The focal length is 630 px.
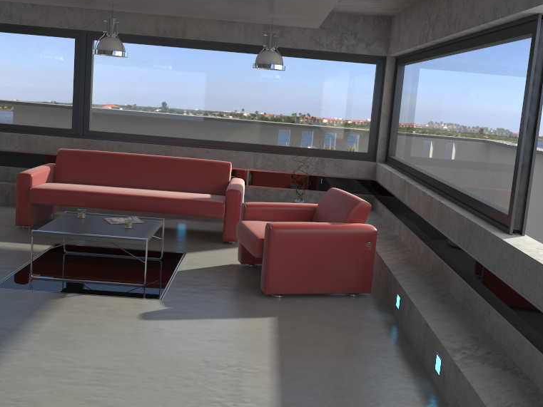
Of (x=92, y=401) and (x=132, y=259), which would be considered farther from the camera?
(x=132, y=259)

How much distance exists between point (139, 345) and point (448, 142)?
3555 mm

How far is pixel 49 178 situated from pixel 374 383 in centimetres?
537

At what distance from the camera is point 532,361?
3.60 meters

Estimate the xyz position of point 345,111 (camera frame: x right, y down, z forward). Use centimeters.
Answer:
(106, -132, 899)

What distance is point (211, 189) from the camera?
8118 mm

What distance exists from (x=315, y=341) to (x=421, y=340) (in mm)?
775

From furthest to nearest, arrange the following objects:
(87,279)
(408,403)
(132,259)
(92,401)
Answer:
(132,259) > (87,279) > (408,403) > (92,401)

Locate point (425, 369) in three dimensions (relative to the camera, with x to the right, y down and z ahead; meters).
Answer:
(1.06, 1.15, 4.38)

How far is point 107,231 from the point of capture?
587cm

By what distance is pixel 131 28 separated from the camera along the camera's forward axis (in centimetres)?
864

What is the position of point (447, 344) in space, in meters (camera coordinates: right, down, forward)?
(1.12, 0.90, 4.04)

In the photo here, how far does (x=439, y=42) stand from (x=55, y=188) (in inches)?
179

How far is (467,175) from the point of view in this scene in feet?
18.2

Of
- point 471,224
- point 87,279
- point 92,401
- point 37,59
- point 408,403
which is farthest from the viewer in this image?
point 37,59

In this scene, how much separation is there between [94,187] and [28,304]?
2.76m

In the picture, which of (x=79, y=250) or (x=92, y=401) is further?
(x=79, y=250)

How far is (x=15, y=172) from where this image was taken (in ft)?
29.4

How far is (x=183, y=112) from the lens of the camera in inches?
354

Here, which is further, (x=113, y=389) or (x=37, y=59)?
(x=37, y=59)

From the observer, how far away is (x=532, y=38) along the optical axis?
4.21m

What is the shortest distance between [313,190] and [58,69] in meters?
3.97

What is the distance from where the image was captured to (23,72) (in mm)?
8876
